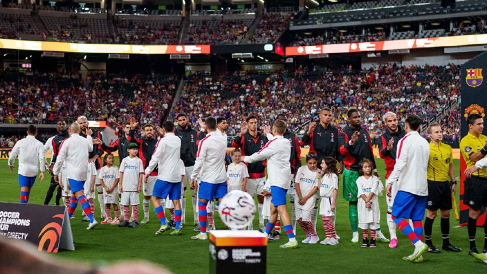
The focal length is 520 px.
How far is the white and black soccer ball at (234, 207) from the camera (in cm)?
399.8
